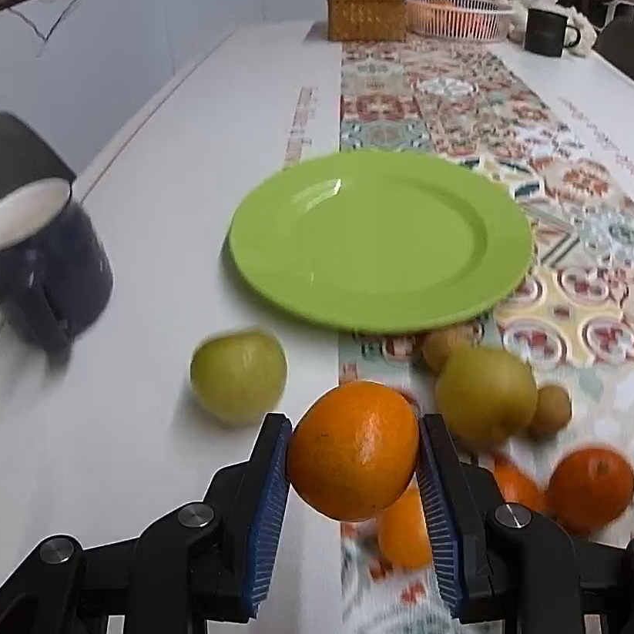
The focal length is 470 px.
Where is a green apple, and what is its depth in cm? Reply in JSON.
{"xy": [238, 375], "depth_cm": 21.4}
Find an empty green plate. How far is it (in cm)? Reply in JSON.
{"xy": [380, 238], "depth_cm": 34.6}
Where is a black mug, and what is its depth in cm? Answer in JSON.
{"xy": [547, 31], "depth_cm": 78.4}
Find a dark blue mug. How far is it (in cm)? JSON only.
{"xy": [48, 264], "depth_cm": 24.4}
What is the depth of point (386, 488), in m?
0.099
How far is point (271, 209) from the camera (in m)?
0.357
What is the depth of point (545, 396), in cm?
22.1
